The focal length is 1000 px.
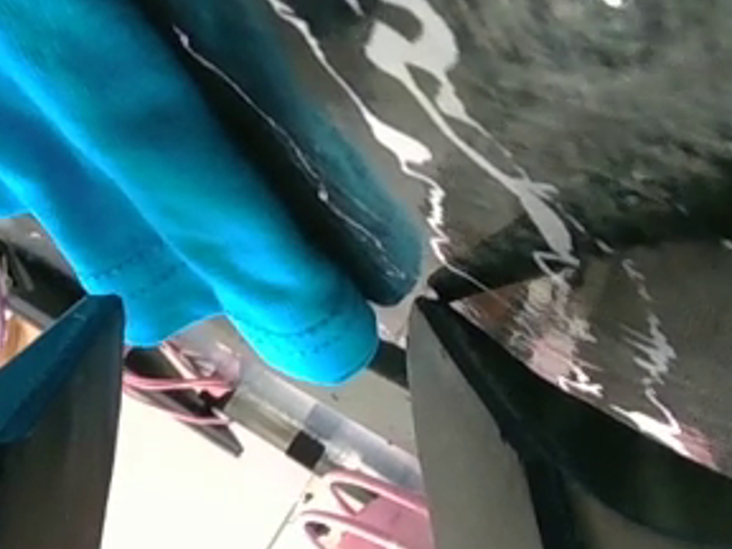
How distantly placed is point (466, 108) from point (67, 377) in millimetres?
56

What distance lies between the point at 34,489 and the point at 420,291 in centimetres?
7.5

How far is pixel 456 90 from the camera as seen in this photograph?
8.0 centimetres

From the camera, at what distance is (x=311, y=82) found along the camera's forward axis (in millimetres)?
98

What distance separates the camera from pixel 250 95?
0.113 metres

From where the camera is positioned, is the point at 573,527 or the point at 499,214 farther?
the point at 499,214

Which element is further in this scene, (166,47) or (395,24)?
(166,47)

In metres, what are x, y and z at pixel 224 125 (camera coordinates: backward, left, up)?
(-0.129, 0.019, 0.020)

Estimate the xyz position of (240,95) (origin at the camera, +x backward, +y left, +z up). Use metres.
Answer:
(-0.115, 0.015, 0.021)

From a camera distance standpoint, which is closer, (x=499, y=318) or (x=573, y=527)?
(x=573, y=527)

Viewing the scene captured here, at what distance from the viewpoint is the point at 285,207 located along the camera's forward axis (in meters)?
0.142

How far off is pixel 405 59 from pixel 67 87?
0.141 ft

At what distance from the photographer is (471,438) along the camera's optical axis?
0.109m

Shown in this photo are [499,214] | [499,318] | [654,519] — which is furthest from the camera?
[499,318]

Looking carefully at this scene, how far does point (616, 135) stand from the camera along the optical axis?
7.3 cm

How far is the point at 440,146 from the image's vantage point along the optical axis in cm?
9.4

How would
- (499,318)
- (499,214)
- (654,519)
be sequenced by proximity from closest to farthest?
1. (654,519)
2. (499,214)
3. (499,318)

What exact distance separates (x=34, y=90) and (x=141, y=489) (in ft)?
4.861

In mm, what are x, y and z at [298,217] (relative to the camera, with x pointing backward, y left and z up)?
(-153, 11, 9)

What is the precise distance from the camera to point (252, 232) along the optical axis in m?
0.136

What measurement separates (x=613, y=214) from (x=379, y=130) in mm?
25

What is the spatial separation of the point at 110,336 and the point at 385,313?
0.213ft

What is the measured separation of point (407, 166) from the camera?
0.343 feet
